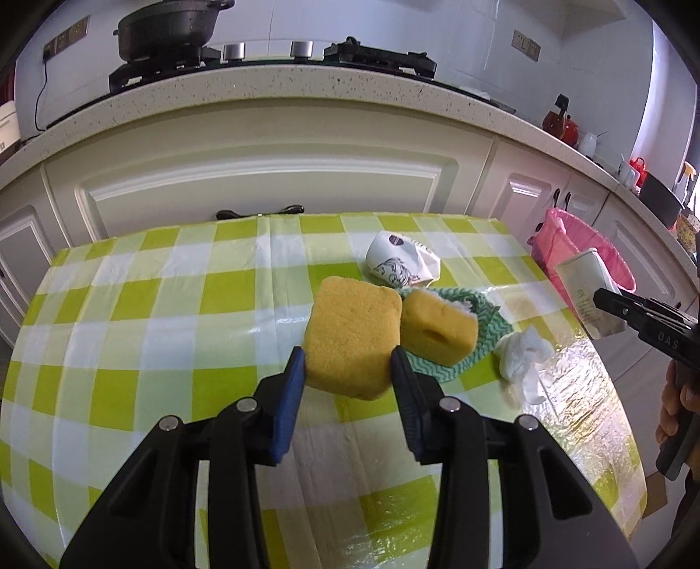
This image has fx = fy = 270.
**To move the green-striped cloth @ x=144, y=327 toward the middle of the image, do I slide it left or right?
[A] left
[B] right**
B

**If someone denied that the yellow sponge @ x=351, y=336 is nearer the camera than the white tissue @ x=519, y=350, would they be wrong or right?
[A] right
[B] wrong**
B

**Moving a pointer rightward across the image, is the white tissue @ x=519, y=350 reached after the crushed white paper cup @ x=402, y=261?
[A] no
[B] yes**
B

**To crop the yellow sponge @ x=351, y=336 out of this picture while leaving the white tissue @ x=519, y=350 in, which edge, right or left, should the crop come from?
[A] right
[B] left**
B

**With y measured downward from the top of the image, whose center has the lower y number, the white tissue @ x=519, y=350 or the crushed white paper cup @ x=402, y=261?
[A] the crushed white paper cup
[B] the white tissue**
A

